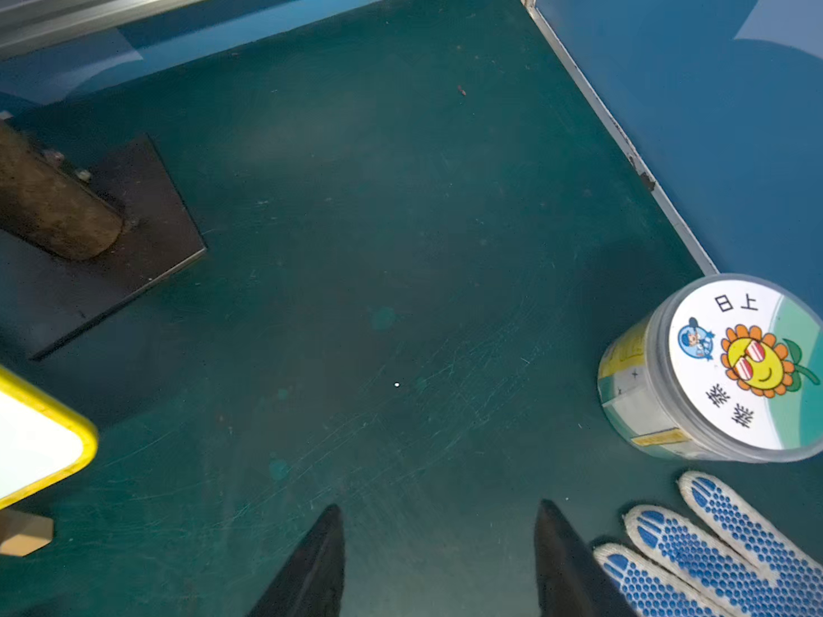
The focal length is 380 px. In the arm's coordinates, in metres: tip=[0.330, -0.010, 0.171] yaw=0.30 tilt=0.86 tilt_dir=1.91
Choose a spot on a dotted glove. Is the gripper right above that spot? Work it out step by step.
Dotted glove: pixel (742, 606)
Going straight down, the gripper lands at: (447, 513)
Error right in the image: about 0.167 m
Error up in the image: about -0.043 m
Image right, in the arm's axes = (cos(yaw), sin(yaw)) = (cos(0.30), sin(0.30)) = (0.955, 0.296)
Image up, in the arm's axes = (-sin(yaw), cos(yaw)) = (-0.296, 0.955)
Move = error right * image right + error up * image up = 0.167 * (0.955, 0.296) + (-0.043) * (-0.296, 0.955) = (0.172, 0.008) m
Target = tip + move = (0.330, -0.010) + (0.172, 0.008) = (0.502, -0.002) m
Length of the move = sqrt(0.172^2 + 0.008^2) = 0.172 m
Lined up (within 0.02 m)? 0.172 >= 0.02, so no
